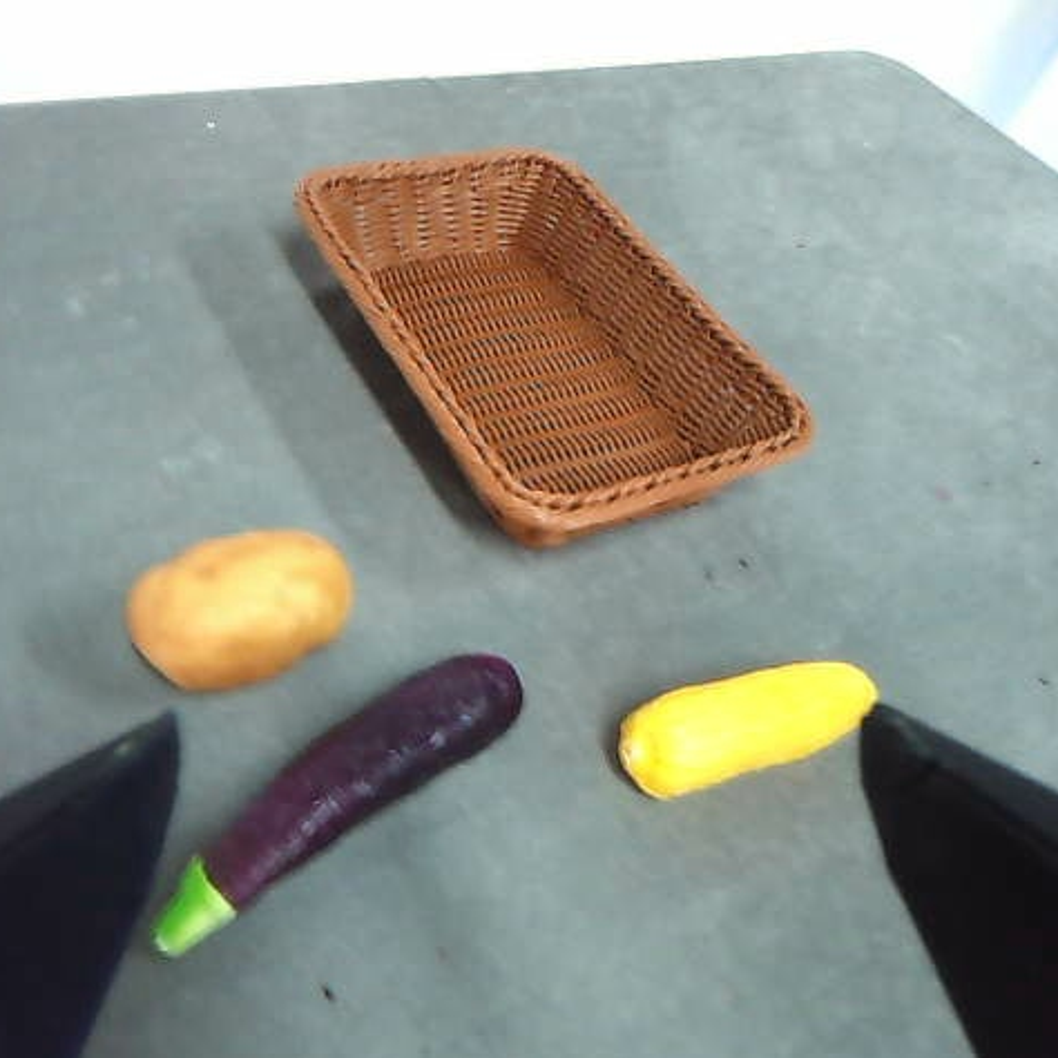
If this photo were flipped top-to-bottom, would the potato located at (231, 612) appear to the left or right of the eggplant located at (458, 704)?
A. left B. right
A
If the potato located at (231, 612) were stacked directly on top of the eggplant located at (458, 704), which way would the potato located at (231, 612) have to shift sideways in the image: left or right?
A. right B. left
A
